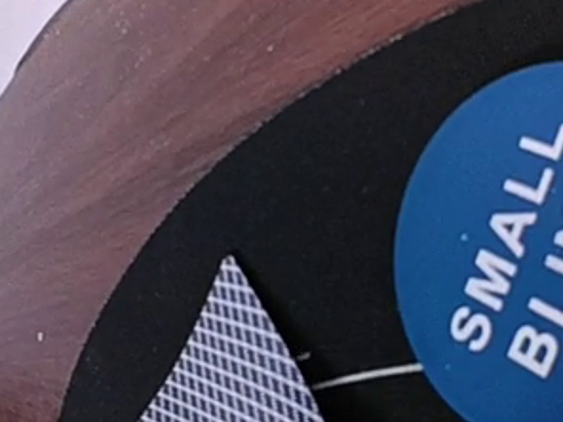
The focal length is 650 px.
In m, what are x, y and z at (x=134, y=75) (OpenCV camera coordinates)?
(-0.044, -0.041, 0.187)

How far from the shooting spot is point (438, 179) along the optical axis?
0.285 ft

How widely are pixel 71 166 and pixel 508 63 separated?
173 mm

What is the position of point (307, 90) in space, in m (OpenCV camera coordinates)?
(0.005, -0.023, 0.122)

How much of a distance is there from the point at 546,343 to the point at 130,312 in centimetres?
11.9

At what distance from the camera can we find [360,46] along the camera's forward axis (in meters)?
0.111

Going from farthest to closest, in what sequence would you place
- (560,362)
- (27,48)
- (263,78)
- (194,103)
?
(27,48), (194,103), (263,78), (560,362)

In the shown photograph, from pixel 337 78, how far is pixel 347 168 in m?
0.017

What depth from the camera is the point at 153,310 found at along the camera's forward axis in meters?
0.155

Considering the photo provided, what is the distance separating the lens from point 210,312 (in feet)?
0.426

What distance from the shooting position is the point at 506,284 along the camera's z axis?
7.6cm

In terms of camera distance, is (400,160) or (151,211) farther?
(151,211)

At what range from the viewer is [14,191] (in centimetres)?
28.2

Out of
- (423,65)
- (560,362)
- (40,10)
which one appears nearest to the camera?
(560,362)

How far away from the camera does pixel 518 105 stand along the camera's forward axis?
0.078 m

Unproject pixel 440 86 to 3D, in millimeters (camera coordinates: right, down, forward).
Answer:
(23, -19, 93)

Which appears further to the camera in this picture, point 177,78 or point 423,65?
point 177,78

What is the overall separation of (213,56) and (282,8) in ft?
0.084

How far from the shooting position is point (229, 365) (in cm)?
12.1

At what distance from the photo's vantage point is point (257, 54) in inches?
5.39

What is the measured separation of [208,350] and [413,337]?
0.053 metres

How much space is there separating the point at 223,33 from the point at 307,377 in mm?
84

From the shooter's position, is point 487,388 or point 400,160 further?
point 400,160
